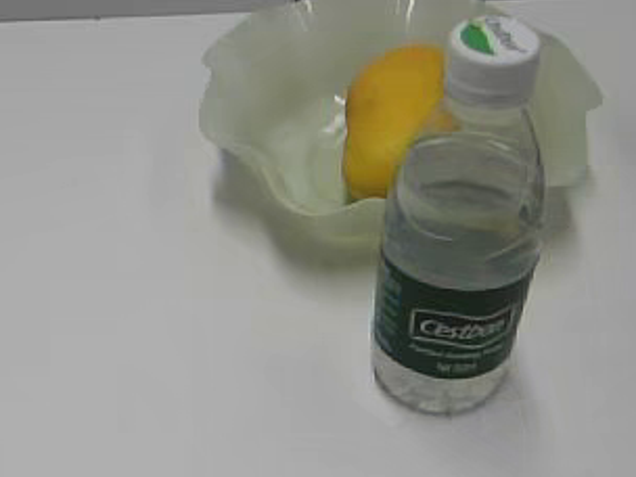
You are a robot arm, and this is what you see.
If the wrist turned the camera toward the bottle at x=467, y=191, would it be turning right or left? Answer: right
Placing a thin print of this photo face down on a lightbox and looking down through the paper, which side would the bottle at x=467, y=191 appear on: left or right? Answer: left
